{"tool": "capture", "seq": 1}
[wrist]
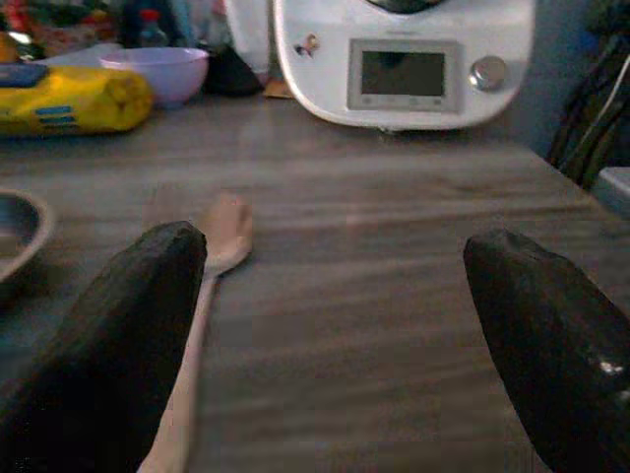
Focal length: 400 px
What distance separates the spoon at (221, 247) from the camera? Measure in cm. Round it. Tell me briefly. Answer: Approximately 24cm.
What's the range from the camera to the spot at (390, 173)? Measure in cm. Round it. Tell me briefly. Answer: Estimated at 36cm.
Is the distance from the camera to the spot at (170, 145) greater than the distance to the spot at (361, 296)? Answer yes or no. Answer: yes
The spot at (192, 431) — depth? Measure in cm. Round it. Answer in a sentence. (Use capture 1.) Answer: It's about 15cm away.
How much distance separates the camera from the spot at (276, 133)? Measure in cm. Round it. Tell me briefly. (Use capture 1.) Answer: About 45cm.
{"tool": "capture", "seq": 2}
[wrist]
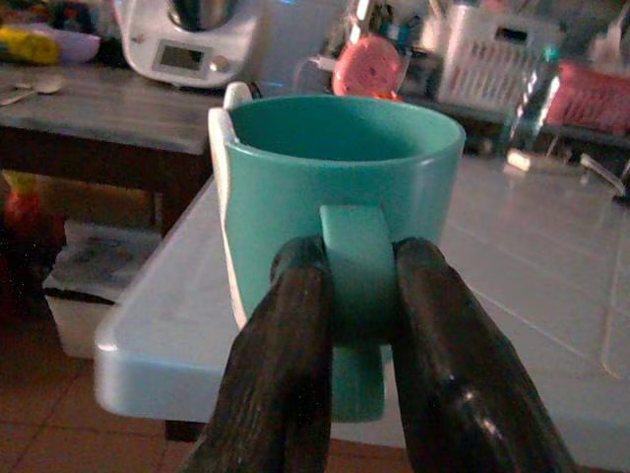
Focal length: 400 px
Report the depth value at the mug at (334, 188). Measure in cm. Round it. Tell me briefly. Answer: Roughly 9cm.
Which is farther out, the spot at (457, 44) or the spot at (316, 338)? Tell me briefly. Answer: Probably the spot at (457, 44).
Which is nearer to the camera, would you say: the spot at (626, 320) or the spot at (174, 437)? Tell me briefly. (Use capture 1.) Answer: Closer: the spot at (626, 320)
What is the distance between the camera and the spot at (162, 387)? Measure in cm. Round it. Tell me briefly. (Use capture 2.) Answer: Close to 20cm.
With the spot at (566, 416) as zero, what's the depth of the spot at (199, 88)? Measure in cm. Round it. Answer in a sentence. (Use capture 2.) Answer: The gap is 71cm.
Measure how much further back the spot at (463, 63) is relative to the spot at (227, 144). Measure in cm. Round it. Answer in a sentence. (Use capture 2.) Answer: The gap is 72cm.
